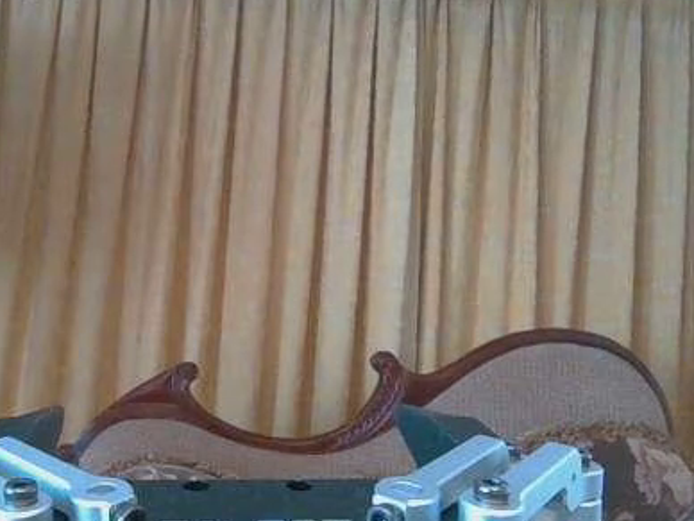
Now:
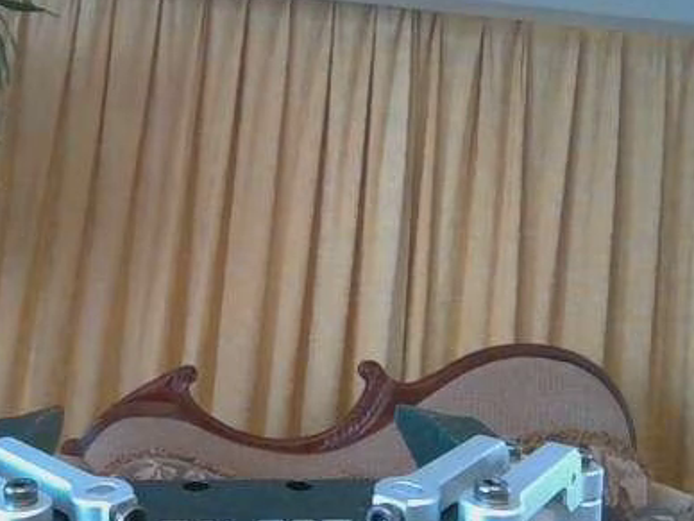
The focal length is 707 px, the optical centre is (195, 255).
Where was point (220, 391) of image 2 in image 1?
[224, 388]
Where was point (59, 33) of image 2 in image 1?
[43, 12]
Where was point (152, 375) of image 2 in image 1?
[151, 373]
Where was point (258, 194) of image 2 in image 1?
[258, 177]
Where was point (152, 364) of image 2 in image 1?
[152, 362]
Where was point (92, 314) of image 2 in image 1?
[86, 310]
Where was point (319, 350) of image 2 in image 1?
[327, 341]
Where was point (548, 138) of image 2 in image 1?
[565, 110]
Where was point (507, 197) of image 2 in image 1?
[523, 174]
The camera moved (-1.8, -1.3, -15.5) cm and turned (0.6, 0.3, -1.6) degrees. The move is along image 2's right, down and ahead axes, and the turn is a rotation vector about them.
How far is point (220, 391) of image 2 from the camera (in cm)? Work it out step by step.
Same point in image 1: (224, 388)
Lens distortion: small
Corrected for the turn = (224, 388) rotated by (-0.6, -0.3, 1.6) degrees = (217, 396)
Disparity in y = 396 - 391 = 5 px, too small to triangulate
Depth ≈ 266.3 cm
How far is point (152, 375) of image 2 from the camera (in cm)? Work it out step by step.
Same point in image 1: (151, 373)
Lens distortion: small
Corrected for the turn = (151, 373) rotated by (-0.6, -0.3, 1.6) degrees = (144, 379)
Disparity in x = 144 - 152 = -8 px, too small to triangulate
Depth ≈ 261.1 cm
